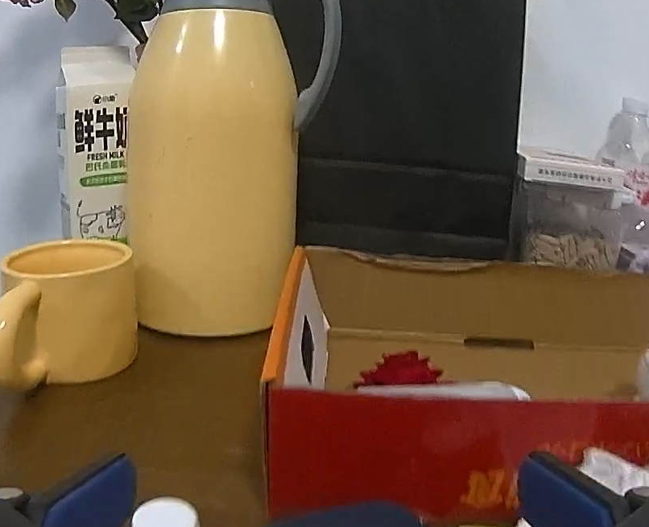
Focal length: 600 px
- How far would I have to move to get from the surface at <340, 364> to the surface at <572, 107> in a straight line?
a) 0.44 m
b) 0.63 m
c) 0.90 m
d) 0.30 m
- a)
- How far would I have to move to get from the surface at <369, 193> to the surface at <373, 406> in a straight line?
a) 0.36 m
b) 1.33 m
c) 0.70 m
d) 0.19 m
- a)
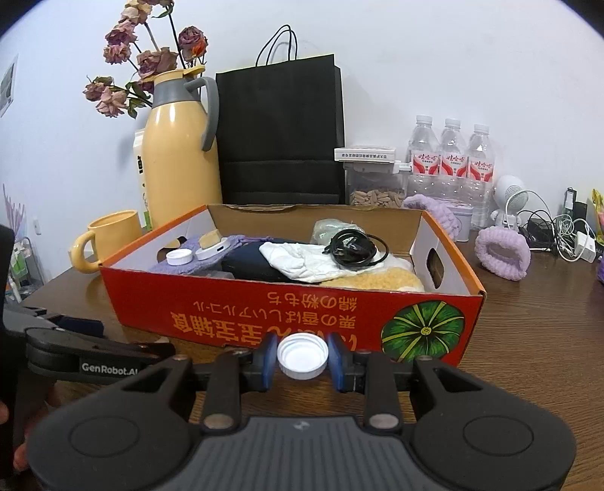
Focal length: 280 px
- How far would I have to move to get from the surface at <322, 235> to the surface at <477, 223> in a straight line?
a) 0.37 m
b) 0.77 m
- a)
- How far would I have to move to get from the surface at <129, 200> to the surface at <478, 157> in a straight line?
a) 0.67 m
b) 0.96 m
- b)
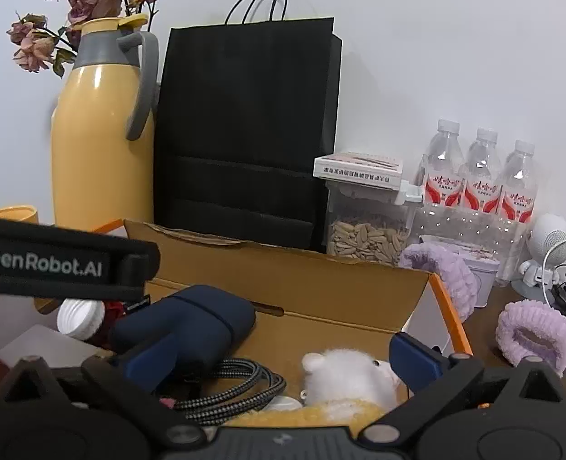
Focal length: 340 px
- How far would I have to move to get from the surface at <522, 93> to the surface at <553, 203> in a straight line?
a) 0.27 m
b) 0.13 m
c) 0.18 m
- c)
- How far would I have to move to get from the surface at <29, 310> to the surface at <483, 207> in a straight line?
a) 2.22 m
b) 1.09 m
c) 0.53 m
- c)
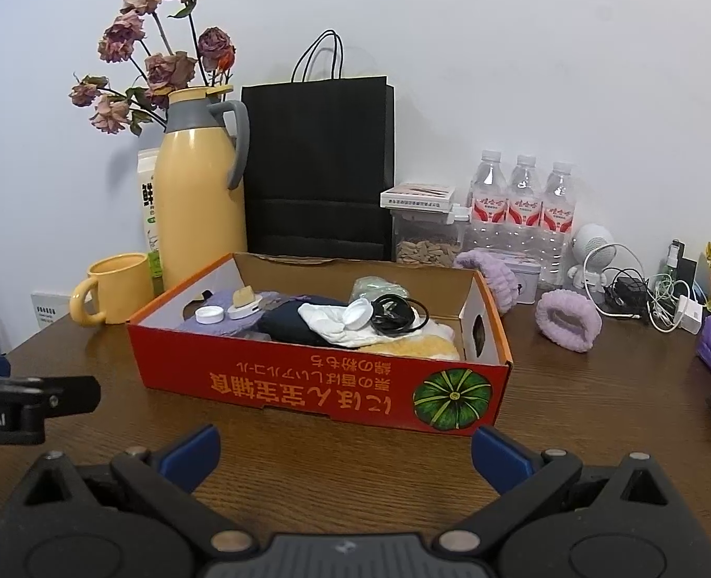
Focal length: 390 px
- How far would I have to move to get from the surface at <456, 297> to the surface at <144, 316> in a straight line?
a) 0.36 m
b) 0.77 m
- a)
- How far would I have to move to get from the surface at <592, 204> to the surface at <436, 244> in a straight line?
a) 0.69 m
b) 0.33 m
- b)
